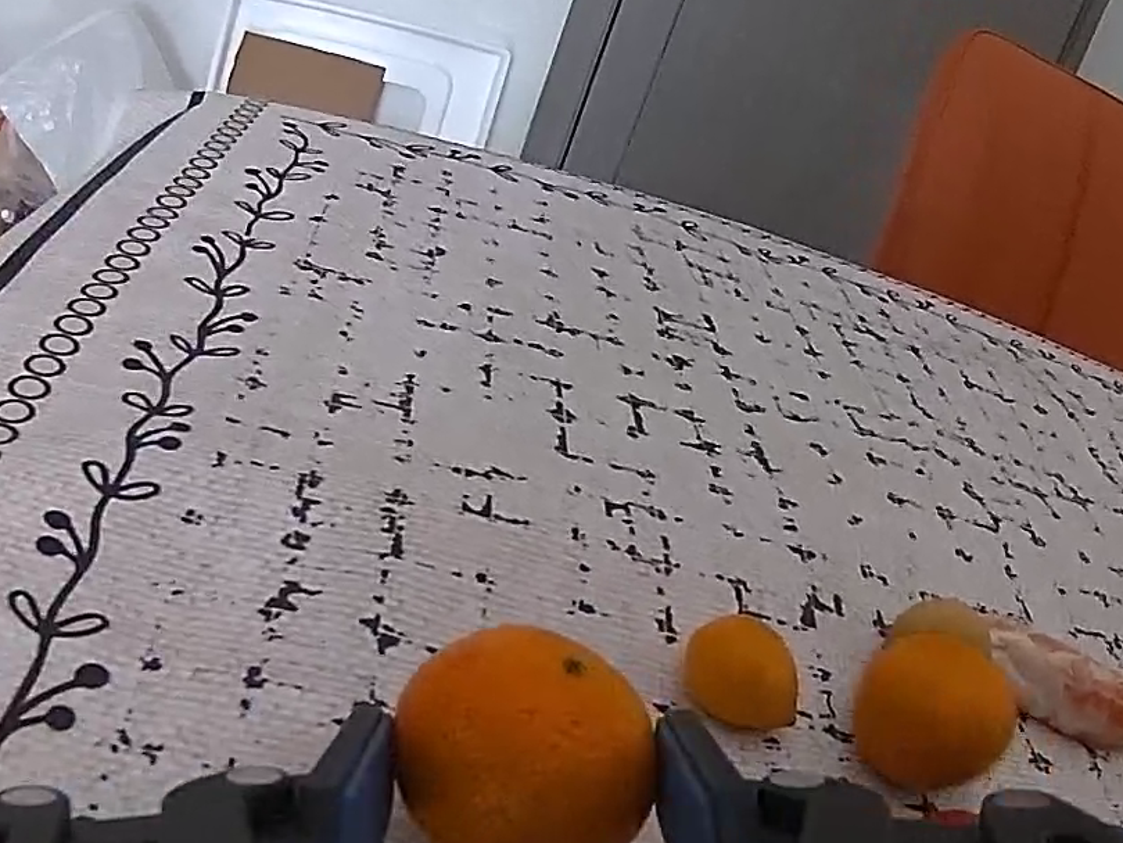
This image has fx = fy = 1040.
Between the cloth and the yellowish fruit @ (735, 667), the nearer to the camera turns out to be the yellowish fruit.
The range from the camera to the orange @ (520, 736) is 13.2 centimeters.
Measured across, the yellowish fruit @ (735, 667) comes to 2.5 centimeters.
